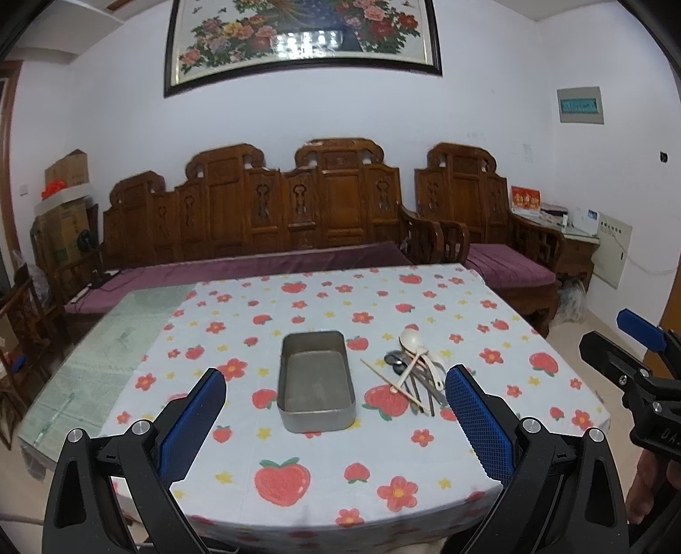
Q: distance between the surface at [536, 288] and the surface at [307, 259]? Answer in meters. roughly 1.202 meters
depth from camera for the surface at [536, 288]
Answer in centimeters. The camera is 110.9 centimeters from the surface at [536, 288].
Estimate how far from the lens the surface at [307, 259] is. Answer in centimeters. 141.3 centimeters from the camera.
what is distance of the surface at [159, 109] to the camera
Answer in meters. 1.258 meters from the camera.
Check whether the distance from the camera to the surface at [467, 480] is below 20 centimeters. Nope.
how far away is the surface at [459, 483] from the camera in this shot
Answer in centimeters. Close to 27.2 centimeters.
